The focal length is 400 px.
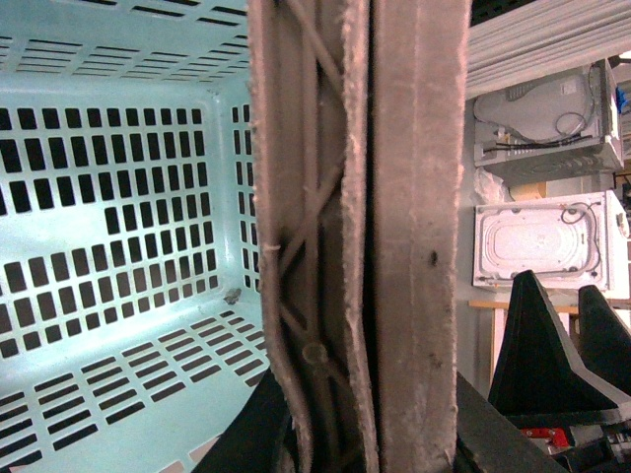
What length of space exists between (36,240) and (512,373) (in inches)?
12.35

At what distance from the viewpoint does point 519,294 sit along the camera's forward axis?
0.690 feet

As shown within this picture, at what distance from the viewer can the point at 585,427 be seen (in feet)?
0.532

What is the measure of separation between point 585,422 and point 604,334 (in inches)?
3.56

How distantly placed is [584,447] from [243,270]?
0.936 ft

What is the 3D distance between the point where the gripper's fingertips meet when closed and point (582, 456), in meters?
0.131

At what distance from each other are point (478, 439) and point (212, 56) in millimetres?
249

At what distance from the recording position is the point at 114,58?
0.227 metres

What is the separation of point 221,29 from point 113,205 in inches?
6.52

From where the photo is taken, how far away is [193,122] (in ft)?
1.077

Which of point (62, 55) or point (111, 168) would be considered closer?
point (62, 55)

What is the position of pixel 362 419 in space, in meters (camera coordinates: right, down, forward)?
(0.008, 0.031, 0.068)

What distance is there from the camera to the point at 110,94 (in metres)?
0.278

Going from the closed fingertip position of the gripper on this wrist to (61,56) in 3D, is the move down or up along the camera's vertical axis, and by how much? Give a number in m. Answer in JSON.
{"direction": "up", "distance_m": 0.122}

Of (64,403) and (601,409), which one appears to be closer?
(601,409)

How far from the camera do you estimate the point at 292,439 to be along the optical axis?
0.068 m

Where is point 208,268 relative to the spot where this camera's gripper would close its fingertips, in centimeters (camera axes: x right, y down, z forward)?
(-10.8, 0.4, 26.4)

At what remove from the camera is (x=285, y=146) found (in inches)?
2.79

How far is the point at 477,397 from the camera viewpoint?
0.075 m

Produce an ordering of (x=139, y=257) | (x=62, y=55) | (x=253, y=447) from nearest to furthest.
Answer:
(x=253, y=447) → (x=62, y=55) → (x=139, y=257)

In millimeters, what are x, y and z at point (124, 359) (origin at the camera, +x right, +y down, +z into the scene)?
(-150, 93, 308)

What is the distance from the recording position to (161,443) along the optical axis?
24.0 centimetres

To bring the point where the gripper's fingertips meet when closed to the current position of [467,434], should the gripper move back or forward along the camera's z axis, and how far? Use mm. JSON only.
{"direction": "back", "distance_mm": 35}

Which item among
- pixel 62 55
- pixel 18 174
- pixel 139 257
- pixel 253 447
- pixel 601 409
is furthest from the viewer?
pixel 139 257

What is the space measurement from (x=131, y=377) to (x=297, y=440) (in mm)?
266

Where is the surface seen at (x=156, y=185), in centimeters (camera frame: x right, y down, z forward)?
(-12.9, -4.5, 31.9)

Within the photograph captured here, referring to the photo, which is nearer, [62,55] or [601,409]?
[601,409]
